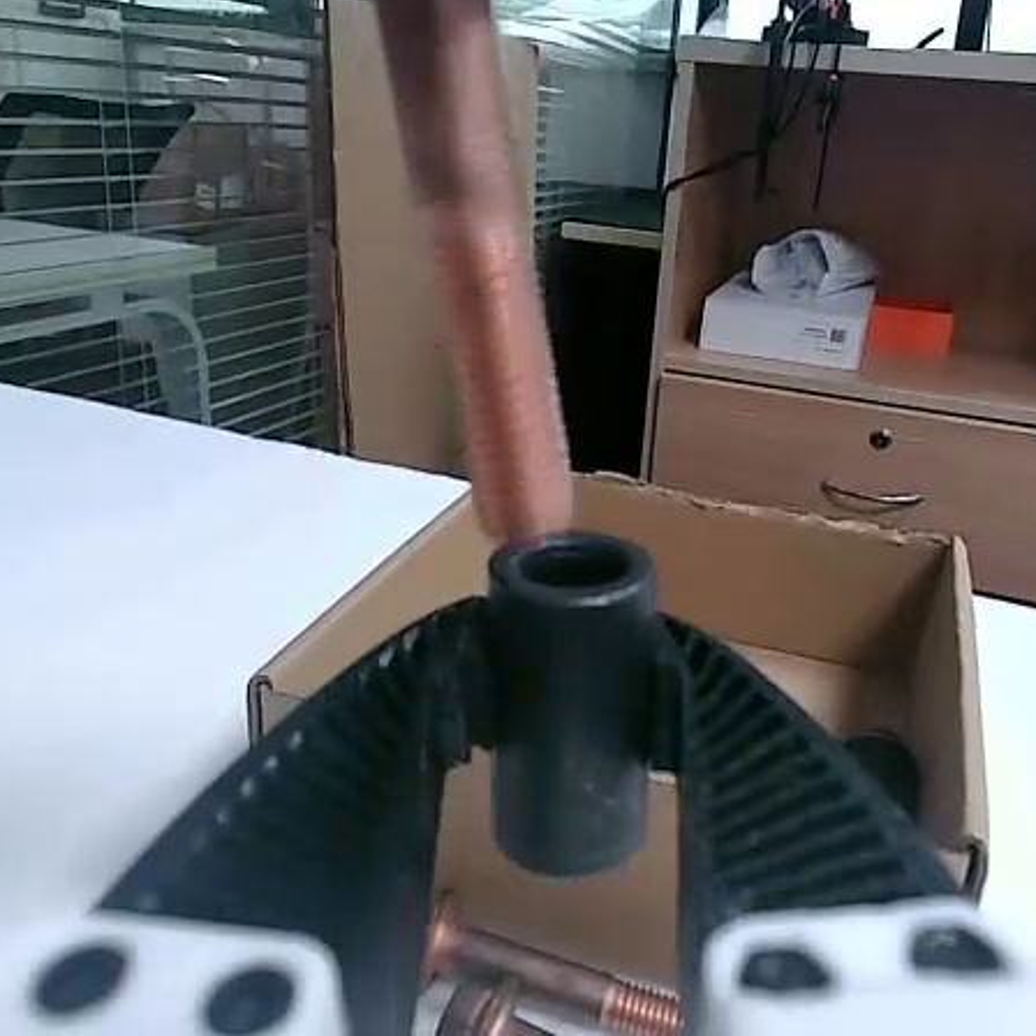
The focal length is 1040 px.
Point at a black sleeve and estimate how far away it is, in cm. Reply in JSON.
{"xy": [572, 701], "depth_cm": 11.8}
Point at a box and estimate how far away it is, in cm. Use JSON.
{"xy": [815, 563], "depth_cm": 31.4}
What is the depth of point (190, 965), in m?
0.07
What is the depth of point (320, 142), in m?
0.89
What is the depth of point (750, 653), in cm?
32.3
